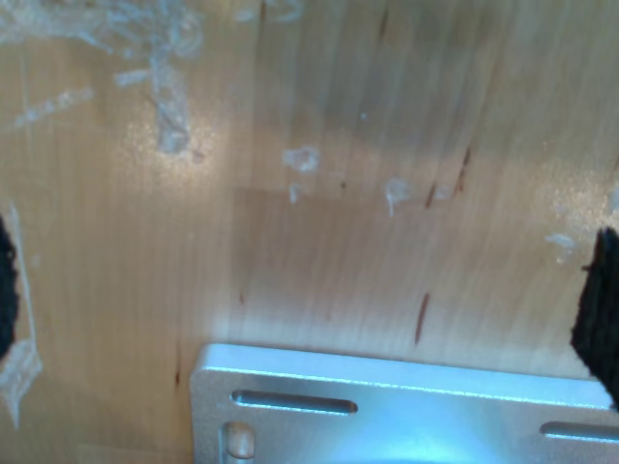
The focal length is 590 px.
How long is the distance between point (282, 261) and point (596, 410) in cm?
8.5

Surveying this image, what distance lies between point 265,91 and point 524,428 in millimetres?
107

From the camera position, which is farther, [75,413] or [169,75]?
[75,413]

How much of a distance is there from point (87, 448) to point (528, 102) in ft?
0.52

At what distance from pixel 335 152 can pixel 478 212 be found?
0.03 metres

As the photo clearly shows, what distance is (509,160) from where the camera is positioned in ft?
0.38

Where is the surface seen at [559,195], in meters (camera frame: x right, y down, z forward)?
(0.049, -0.007, 0.120)

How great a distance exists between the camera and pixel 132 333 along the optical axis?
150 mm

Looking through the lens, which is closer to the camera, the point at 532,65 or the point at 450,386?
the point at 532,65

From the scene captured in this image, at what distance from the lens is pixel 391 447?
6.25 inches

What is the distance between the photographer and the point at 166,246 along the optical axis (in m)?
0.13

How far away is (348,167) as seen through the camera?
4.70 inches

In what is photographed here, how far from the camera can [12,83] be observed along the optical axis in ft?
0.37

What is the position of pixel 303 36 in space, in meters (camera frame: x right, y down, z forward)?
(-0.002, -0.034, 0.105)

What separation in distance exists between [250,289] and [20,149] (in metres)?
0.06

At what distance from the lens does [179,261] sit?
0.447 ft

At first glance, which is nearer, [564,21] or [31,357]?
[564,21]

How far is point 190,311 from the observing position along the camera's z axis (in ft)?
0.47

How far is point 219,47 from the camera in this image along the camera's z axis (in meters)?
0.11

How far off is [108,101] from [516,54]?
3.00 inches

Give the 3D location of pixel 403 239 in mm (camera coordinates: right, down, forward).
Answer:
(19, 2, 129)
